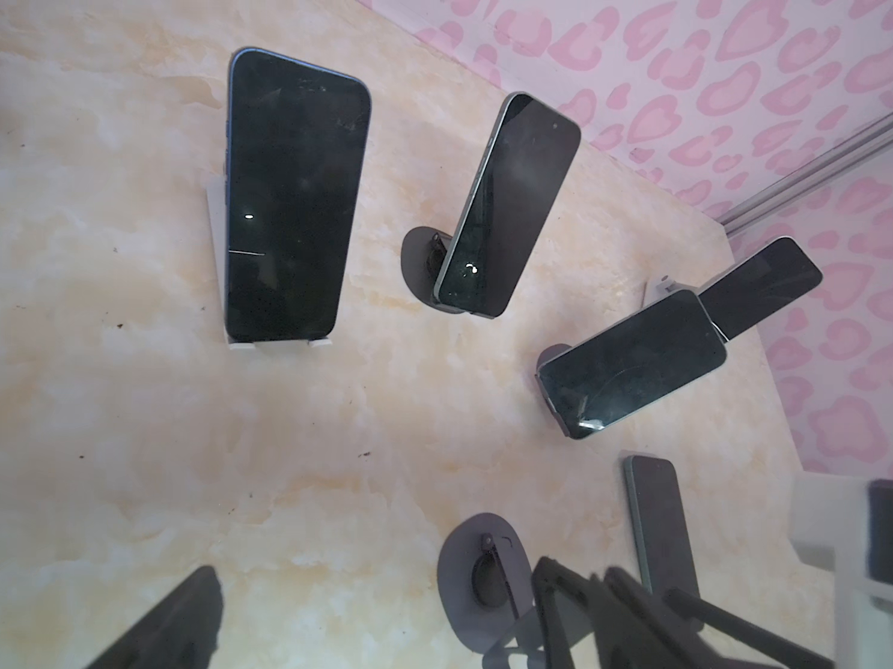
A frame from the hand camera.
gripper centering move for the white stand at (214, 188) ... Left by 135 mm, up by 60 mm.
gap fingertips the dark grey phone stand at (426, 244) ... 324 mm.
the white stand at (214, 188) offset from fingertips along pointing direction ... 255 mm.
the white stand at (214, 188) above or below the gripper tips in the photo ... Above.
